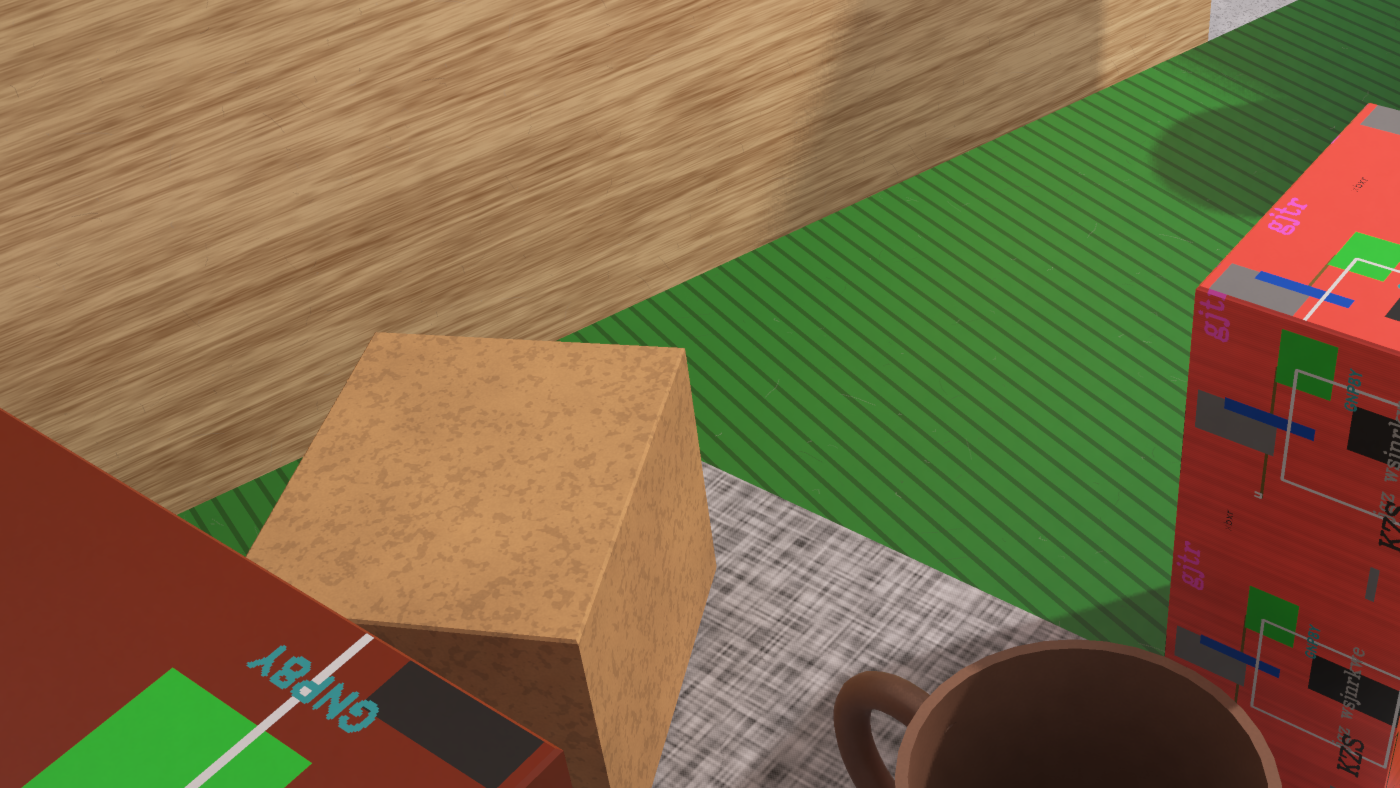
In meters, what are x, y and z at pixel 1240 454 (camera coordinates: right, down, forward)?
(0.134, 0.015, 0.439)

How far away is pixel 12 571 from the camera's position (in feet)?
0.995

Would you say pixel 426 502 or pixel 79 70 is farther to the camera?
pixel 79 70

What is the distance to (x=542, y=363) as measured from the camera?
1.758ft

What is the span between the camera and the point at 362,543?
482 millimetres

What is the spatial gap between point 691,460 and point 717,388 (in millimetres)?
123

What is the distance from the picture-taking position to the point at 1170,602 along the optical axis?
48.6cm

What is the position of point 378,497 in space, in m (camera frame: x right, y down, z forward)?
(-0.090, 0.029, 0.496)

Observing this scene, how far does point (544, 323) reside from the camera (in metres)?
0.997

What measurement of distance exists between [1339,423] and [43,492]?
0.284 meters

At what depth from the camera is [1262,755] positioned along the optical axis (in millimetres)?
406

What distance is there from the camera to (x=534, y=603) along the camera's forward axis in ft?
1.501

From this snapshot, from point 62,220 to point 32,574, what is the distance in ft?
1.807

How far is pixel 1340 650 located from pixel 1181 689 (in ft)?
0.177

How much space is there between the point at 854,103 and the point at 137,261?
0.425 meters

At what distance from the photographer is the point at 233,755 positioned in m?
0.266

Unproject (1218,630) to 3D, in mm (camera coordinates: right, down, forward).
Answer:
(141, 64, 480)

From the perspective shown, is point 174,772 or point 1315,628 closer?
point 174,772

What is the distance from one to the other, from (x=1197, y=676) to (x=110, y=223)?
1.905 feet

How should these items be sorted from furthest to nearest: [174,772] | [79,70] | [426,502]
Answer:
[79,70] > [426,502] > [174,772]

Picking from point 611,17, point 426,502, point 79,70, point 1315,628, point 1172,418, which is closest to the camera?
point 1315,628

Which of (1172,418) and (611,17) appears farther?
(611,17)

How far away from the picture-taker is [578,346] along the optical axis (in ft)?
1.773
